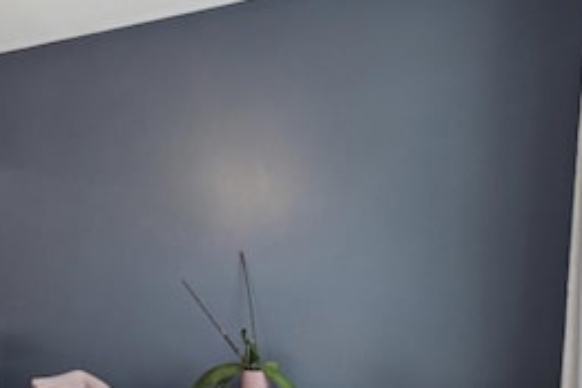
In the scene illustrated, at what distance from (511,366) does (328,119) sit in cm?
123

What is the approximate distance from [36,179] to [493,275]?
7.51ft

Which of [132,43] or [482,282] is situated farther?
[132,43]

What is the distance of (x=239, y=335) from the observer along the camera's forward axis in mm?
3027

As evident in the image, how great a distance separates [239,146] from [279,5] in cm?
63

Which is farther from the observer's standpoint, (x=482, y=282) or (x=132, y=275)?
(x=132, y=275)

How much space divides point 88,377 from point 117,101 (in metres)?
1.42

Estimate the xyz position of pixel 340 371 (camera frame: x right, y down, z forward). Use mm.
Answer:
(197, 750, 2848)

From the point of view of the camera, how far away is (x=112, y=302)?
128 inches

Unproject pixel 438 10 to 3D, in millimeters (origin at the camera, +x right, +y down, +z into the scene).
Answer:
(548, -705, 2962)

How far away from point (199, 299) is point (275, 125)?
33.8 inches

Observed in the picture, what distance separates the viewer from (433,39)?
295 cm

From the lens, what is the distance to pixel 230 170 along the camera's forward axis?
10.3 ft

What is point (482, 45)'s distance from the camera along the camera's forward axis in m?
2.89

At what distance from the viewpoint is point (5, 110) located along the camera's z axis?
364cm

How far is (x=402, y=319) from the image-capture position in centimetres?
282

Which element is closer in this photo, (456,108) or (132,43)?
(456,108)

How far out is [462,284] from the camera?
9.08 ft

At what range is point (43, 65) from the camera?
3.58m

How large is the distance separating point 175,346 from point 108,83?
1377 mm

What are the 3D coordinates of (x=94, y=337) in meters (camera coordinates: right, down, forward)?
(-1.00, 0.73, 3.27)
